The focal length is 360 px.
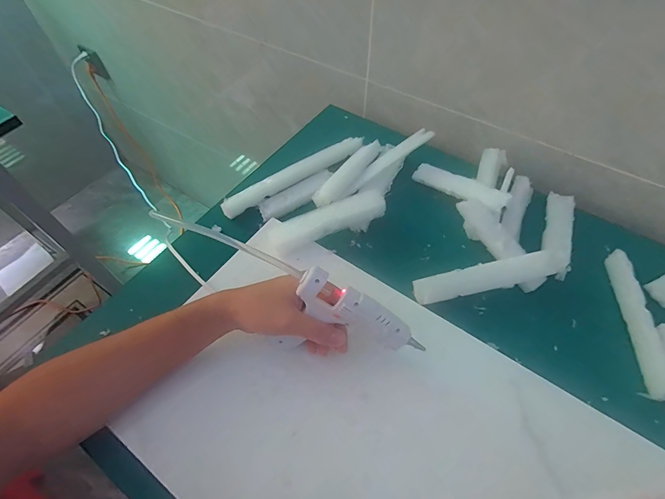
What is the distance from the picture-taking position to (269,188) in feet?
1.733

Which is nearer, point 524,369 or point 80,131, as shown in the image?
point 524,369

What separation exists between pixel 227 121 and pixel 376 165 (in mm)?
1272

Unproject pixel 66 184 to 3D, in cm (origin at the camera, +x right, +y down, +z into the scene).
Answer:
(-118.0, -28.6, 159.8)

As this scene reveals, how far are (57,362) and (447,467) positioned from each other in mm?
381

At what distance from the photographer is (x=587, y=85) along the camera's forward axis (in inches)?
18.34

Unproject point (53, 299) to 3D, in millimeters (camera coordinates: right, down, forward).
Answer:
(-986, 177, 1271)

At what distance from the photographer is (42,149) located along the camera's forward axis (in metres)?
1.462

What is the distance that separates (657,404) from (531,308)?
0.147 m

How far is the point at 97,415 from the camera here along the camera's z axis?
1.151ft

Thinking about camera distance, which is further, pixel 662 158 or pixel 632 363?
pixel 662 158

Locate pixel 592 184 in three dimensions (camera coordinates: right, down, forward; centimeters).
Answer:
(38.0, -9.4, 52.4)

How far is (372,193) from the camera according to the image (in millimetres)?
486

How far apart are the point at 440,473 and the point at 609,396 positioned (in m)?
0.208

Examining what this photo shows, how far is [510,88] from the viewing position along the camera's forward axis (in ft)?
1.702

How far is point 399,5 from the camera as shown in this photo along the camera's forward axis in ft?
1.732

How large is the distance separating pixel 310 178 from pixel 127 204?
4.311 ft

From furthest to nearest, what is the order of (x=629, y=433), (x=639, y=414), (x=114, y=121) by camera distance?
(x=114, y=121) > (x=639, y=414) > (x=629, y=433)

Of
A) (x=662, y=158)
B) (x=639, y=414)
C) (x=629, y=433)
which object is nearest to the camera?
(x=629, y=433)

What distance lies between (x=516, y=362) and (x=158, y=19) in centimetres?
132.8

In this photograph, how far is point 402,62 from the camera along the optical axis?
592 millimetres

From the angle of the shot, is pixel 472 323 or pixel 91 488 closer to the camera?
pixel 472 323

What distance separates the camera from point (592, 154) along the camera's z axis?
1.667ft
